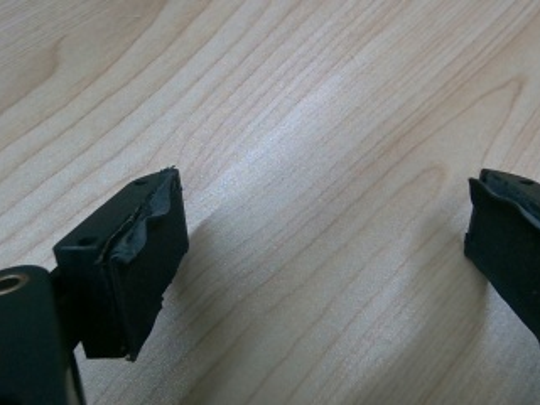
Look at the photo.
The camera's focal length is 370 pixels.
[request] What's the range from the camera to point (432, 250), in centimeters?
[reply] Roughly 9.7 cm.
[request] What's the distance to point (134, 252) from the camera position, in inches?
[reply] Looks like 2.7 in.
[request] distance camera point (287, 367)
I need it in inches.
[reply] That's 3.5 in.
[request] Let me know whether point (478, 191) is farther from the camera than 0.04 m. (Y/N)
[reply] Y
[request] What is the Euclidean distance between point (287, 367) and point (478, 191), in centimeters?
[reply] My estimate is 6.1 cm.
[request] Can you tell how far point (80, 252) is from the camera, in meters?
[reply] The camera is 0.062 m from point (80, 252).
